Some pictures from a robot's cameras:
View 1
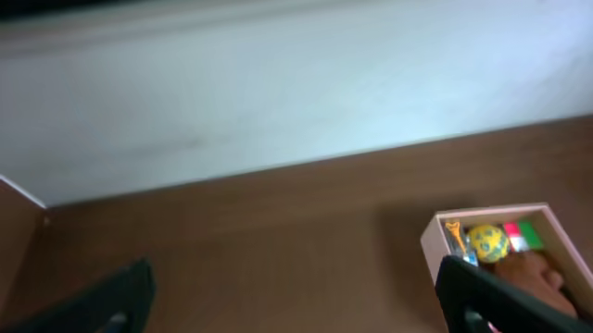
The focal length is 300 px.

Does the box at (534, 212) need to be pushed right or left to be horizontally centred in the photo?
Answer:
left
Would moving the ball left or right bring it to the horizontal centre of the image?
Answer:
left
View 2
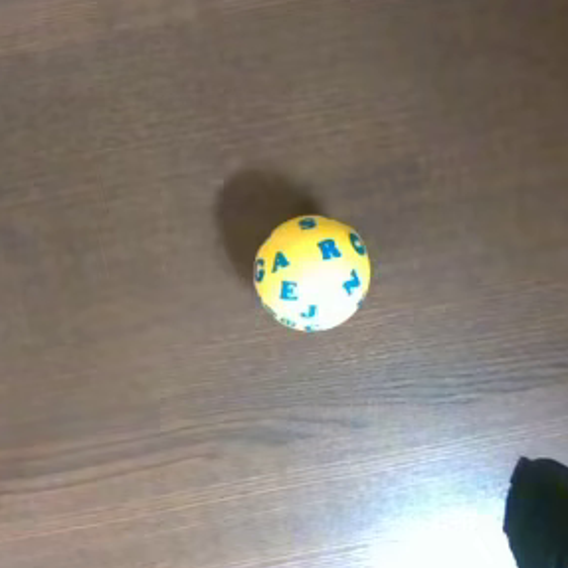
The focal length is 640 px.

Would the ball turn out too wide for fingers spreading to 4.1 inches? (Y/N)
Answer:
N
